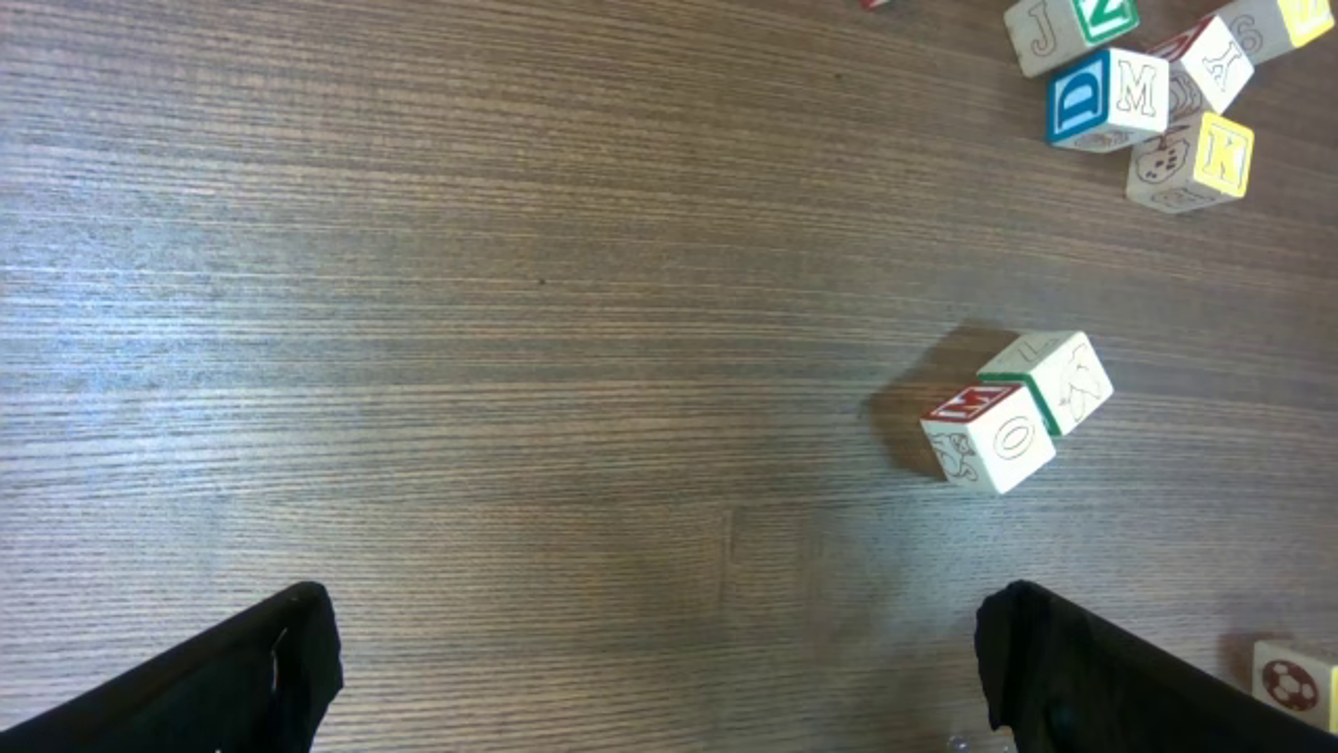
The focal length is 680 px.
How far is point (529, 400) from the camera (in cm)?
22.8
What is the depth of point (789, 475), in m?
0.254
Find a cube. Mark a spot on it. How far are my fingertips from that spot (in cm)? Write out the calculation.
Where the fingertips would meet: pixel (665, 618), depth ~ 9.5 cm
Cube: pixel (987, 436), depth ~ 24.3 cm
Ahead = object depth - fingertip depth = 24.3 - 9.5 = 14.8 cm
Right of the fingertips ~ 11.4 cm
Down from the fingertips ~ -1.3 cm
Straight-line distance = sqrt(ahead**2 + right**2 + down**2) = sqrt(14.8**2 + 11.4**2 + (-1.3)**2) = 18.7 cm
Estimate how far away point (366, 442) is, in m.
0.214
